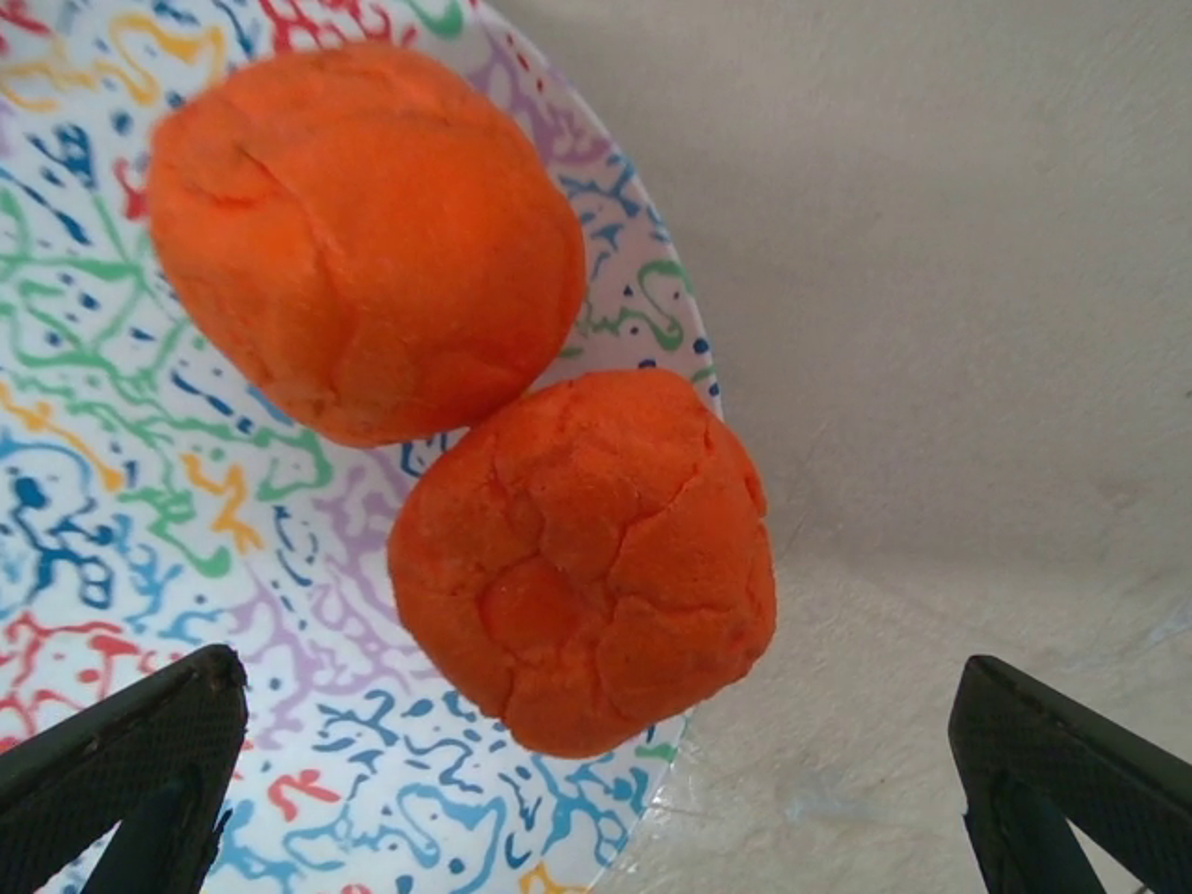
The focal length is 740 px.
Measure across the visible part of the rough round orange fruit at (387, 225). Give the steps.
Physical size: about 5.6 cm
Edges: (213, 341), (523, 135)
Size in pixels = sqrt((523 - 213)^2 + (341 - 135)^2) = 372 px
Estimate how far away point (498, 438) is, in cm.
10.5
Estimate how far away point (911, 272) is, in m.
0.158
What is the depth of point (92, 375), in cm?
15.4
